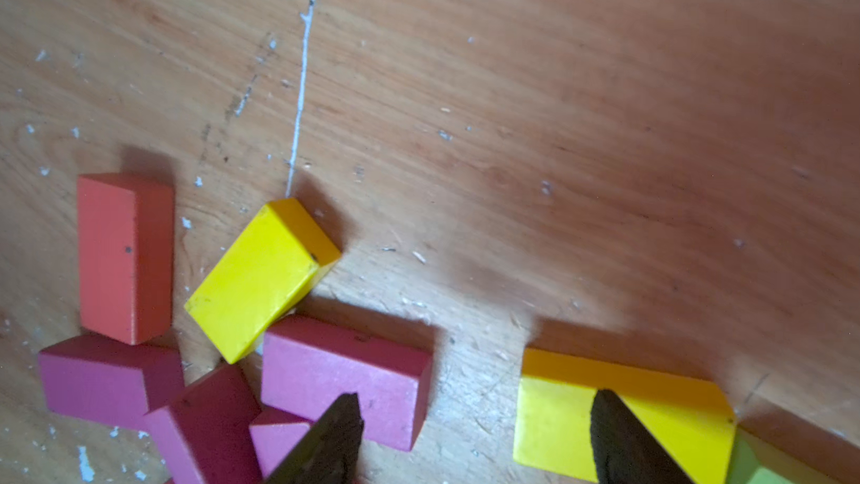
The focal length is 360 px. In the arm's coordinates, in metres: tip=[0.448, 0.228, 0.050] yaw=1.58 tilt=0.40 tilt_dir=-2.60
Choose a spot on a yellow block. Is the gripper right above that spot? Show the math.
Yellow block: at (552, 426)
Spot straight below the gripper: (501, 351)
Offset right in the picture ≈ 0.019 m
Offset up in the picture ≈ -0.013 m
Picture right, in the arm's axes = (cos(yaw), sin(yaw)) = (cos(1.58), sin(1.58)) = (-0.009, 1.000)
Picture up, in the arm's axes = (-sin(yaw), cos(yaw)) = (-1.000, -0.009)
Move = offset right · picture right + offset up · picture up = 0.019 · (-0.009, 1.000) + (-0.013) · (-1.000, -0.009) = (0.013, 0.019) m
Goal = tip + move = (0.448, 0.228) + (0.013, 0.019) = (0.461, 0.247) m
Distance to move = √(0.013² + 0.019²) = 0.023 m
Lined up (within 0.02 m)? 0.023 ≥ 0.02, so no
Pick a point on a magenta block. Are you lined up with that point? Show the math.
Magenta block: at (334, 366)
Spot straight below the gripper: (501, 351)
Offset right in the picture ≈ -0.058 m
Offset up in the picture ≈ -0.005 m
Picture right, in the arm's axes = (cos(yaw), sin(yaw)) = (cos(1.58), sin(1.58)) = (-0.009, 1.000)
Picture up, in the arm's axes = (-sin(yaw), cos(yaw)) = (-1.000, -0.009)
Move = offset right · picture right + offset up · picture up = -0.058 · (-0.009, 1.000) + (-0.005) · (-1.000, -0.009) = (0.006, -0.058) m
Goal = tip + move = (0.448, 0.228) + (0.006, -0.058) = (0.454, 0.170) m
Distance to move = √(0.006² + (-0.058)²) = 0.058 m
Lined up (within 0.02 m)? 0.058 ≥ 0.02, so no
